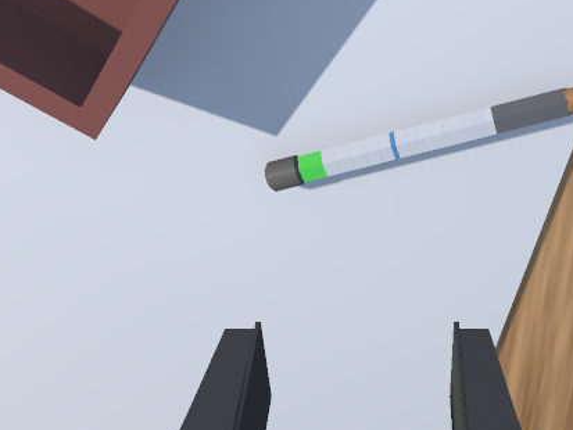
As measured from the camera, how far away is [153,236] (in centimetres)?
23.9

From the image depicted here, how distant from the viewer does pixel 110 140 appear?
8.68 inches

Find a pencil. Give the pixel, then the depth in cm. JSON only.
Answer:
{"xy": [436, 135], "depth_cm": 19.7}

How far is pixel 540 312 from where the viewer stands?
0.241 metres

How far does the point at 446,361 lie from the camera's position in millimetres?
256

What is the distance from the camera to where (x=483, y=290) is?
9.28 inches

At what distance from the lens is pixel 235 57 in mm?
201

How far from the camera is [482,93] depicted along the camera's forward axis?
0.647 ft
